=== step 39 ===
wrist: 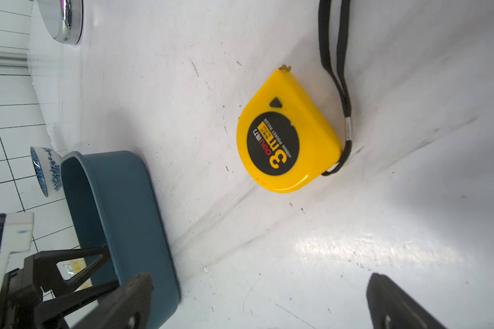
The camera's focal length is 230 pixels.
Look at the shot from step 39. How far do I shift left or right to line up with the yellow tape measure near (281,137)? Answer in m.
right by 0.011
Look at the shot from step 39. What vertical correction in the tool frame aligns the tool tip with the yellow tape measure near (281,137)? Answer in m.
up by 0.040
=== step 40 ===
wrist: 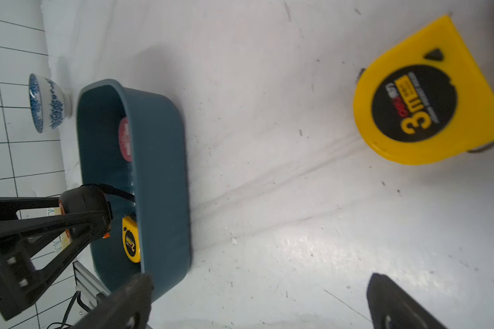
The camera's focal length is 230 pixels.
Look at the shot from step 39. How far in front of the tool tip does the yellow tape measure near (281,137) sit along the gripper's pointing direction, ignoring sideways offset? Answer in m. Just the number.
0.056
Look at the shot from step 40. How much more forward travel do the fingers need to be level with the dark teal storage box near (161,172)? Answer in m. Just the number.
0.145
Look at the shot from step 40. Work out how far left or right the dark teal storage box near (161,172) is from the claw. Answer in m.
left by 0.105
